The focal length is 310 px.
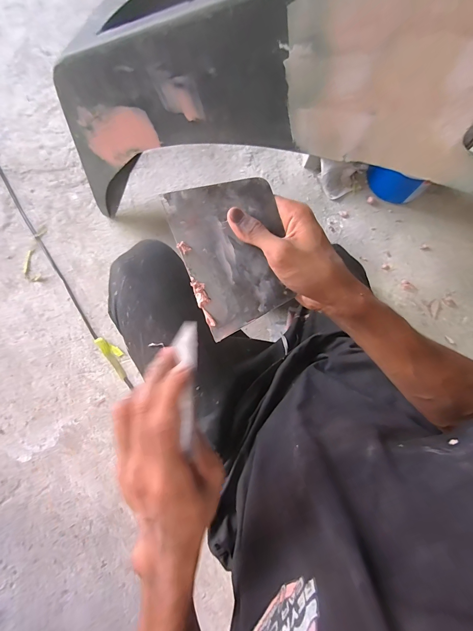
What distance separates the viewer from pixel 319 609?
19.9cm

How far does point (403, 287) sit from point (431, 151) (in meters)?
0.588

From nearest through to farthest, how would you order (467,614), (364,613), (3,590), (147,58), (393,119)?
(467,614) → (364,613) → (393,119) → (147,58) → (3,590)

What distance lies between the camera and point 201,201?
0.283 metres

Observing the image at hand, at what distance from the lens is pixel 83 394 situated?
775mm

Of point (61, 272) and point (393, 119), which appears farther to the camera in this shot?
point (61, 272)

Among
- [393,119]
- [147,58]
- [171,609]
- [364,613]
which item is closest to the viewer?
[364,613]

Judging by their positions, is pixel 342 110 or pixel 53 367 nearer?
pixel 342 110

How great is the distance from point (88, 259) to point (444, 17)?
81.7cm

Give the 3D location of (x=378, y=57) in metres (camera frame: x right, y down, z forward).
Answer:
(0.127, -0.230, 0.278)

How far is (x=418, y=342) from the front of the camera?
1.005 feet

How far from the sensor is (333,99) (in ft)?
1.062

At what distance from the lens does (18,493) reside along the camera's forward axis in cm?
74.7

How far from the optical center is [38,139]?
3.048ft

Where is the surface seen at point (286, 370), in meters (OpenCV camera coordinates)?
(0.082, 0.089, 0.506)

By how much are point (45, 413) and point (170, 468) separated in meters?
0.704

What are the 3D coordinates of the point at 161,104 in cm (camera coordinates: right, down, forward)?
(-10.0, -28.1, 41.5)

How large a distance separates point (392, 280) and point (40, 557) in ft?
3.616

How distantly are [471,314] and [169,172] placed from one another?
92.5 centimetres

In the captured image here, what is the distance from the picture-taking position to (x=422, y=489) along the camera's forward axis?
0.725ft

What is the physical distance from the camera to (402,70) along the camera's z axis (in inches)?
11.01

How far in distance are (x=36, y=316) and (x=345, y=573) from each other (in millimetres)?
846
